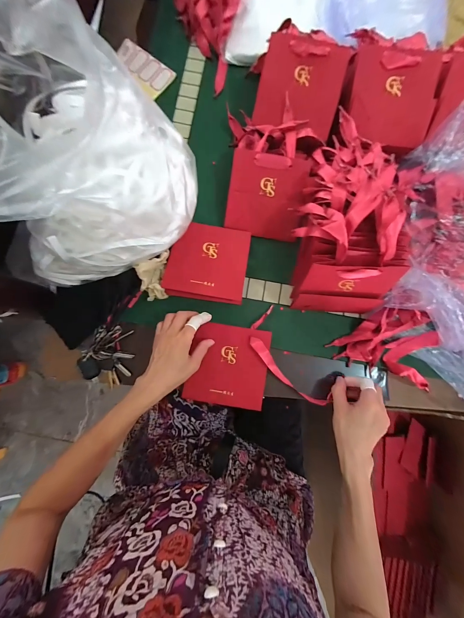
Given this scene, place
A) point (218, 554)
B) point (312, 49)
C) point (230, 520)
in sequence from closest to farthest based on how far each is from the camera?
1. point (218, 554)
2. point (230, 520)
3. point (312, 49)

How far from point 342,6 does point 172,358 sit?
28.37 inches

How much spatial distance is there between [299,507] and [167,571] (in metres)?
0.32

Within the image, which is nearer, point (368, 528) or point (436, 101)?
point (368, 528)

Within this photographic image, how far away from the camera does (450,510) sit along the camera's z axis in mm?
696

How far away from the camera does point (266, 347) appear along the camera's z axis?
437 millimetres

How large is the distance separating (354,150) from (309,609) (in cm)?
62.0

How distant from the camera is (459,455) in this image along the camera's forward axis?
0.69m

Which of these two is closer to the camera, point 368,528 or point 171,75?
point 368,528

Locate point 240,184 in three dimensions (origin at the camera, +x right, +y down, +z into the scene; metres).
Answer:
(0.015, -0.228, 0.451)

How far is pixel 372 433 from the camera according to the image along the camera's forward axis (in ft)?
1.17

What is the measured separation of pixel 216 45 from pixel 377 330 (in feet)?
2.16

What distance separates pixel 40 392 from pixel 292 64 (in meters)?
1.22

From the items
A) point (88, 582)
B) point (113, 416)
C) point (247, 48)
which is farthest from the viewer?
point (247, 48)

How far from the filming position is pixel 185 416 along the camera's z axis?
20.30 inches

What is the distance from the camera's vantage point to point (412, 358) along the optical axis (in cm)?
44.9

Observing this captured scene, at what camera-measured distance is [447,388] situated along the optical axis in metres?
0.44

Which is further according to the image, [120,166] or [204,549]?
[120,166]

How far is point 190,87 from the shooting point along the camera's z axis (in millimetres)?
515

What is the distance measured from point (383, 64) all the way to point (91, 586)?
78.7cm

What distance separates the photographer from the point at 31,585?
234mm

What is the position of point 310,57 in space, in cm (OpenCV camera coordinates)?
(13.4, -42.9, 41.9)

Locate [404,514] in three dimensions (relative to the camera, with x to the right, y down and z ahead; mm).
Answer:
(478, 569, 680)
